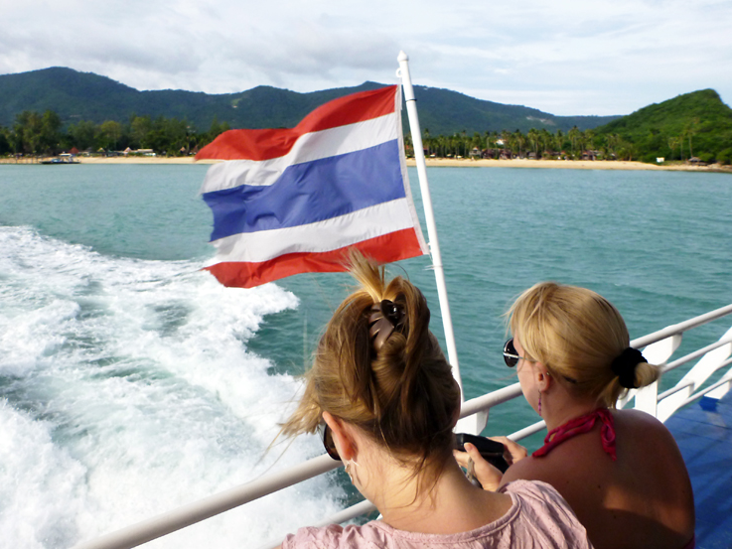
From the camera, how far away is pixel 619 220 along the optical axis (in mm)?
22034

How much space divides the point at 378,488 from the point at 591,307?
614mm

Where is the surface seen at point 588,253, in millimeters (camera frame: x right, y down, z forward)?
(5734, -539, 15368)

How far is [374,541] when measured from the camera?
2.42 ft

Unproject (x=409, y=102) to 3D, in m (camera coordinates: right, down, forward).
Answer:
(0.17, -0.67, 2.31)

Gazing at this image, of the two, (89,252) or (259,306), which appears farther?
(89,252)

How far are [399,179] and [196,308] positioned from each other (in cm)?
555

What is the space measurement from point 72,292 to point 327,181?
637cm

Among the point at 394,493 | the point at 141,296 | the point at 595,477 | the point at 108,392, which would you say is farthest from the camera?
the point at 141,296

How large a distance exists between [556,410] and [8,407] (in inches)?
177

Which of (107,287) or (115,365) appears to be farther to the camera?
(107,287)

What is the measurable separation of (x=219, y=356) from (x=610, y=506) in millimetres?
5257

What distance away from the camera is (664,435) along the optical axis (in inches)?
47.9

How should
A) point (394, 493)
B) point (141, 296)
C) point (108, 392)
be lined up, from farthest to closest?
point (141, 296) > point (108, 392) > point (394, 493)

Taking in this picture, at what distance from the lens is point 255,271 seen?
102 inches

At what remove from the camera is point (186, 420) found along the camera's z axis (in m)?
4.53

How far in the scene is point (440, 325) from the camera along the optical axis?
8.45m

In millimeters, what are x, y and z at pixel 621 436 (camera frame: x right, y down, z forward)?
(501, 318, 1172)

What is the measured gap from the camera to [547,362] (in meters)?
1.20

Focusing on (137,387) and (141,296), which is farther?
(141,296)

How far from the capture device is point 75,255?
36.5 feet

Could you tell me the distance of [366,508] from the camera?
1.31m

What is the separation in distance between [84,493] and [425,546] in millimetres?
3493
